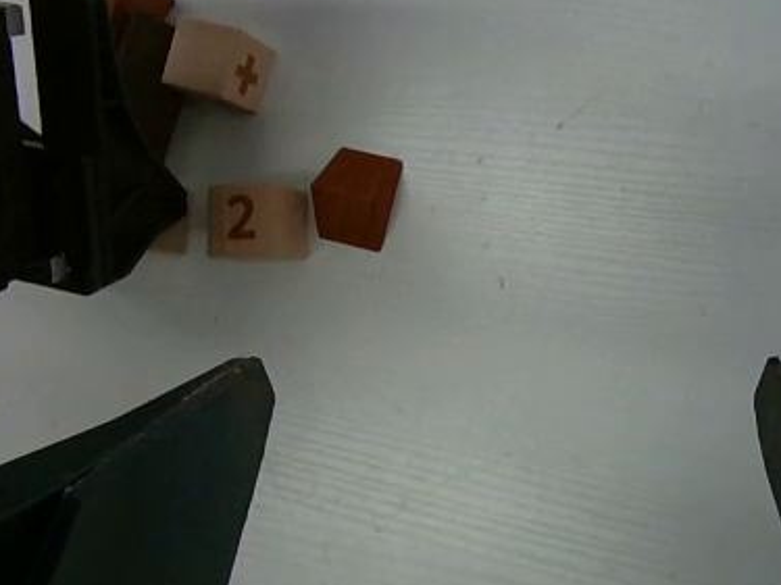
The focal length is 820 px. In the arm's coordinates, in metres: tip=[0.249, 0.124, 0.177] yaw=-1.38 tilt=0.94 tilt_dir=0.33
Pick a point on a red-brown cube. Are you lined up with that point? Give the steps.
Red-brown cube: at (355, 188)
Going straight down, the gripper lands at: (602, 347)
Error right in the picture ≈ -0.097 m
Error up in the picture ≈ 0.063 m
Picture right, in the arm's axes = (cos(yaw), sin(yaw)) = (cos(-1.38), sin(-1.38)) = (0.190, -0.982)
Picture up, in the arm's axes = (-sin(yaw), cos(yaw)) = (0.982, 0.190)
Move = error right * picture right + error up * picture up = -0.097 * (0.190, -0.982) + 0.063 * (0.982, 0.190) = (0.043, 0.107) m
Target = tip + move = (0.249, 0.124) + (0.043, 0.107) = (0.292, 0.231) m
Distance to move = sqrt(0.043^2 + 0.107^2) = 0.115 m
Lined up (within 0.02 m)? 0.115 >= 0.02, so no
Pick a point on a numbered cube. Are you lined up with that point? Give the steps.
Numbered cube: at (257, 219)
Going straight down, the gripper lands at: (602, 347)
Error right in the picture ≈ -0.133 m
Error up in the picture ≈ 0.051 m
Picture right, in the arm's axes = (cos(yaw), sin(yaw)) = (cos(-1.38), sin(-1.38)) = (0.190, -0.982)
Picture up, in the arm's axes = (-sin(yaw), cos(yaw)) = (0.982, 0.190)
Move = error right * picture right + error up * picture up = -0.133 * (0.190, -0.982) + 0.051 * (0.982, 0.190) = (0.025, 0.140) m
Target = tip + move = (0.249, 0.124) + (0.025, 0.140) = (0.274, 0.264) m
Distance to move = sqrt(0.025^2 + 0.140^2) = 0.142 m
Lined up (within 0.02 m)? 0.142 >= 0.02, so no
